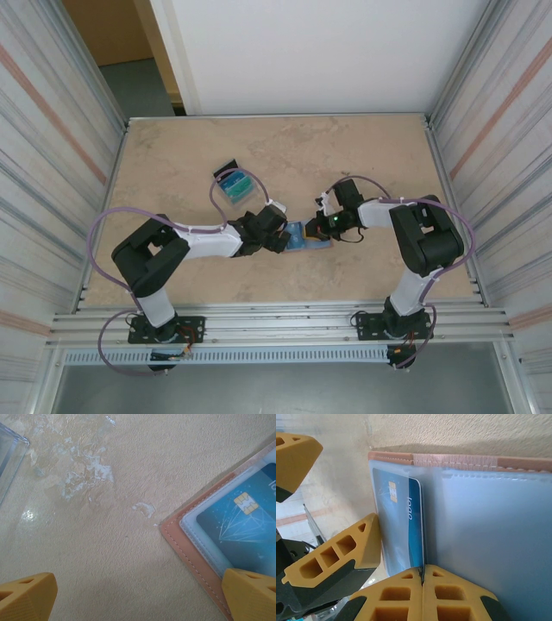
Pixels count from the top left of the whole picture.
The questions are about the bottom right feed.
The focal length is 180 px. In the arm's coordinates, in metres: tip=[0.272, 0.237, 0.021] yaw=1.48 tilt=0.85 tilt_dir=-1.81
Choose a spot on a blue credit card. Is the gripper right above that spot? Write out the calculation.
Blue credit card: pixel (398, 524)
Going straight down, the gripper lands at: (434, 568)
Offset right in the image ≈ -0.026 m
Offset up in the image ≈ 0.020 m
Image right, in the arm's axes = (cos(yaw), sin(yaw)) = (cos(1.48), sin(1.48)) = (0.091, 0.996)
Image up, in the arm's axes = (-sin(yaw), cos(yaw)) = (-0.996, 0.091)
Move = offset right × image right + offset up × image up = -0.026 × (0.091, 0.996) + 0.020 × (-0.996, 0.091) = (-0.022, -0.024) m
Goal = tip + move = (0.272, 0.237) + (-0.022, -0.024) = (0.250, 0.213) m
Length of the move = √((-0.022)² + (-0.024)²) = 0.033 m
Lined up (within 0.02 m)? 0.033 ≥ 0.02, so no
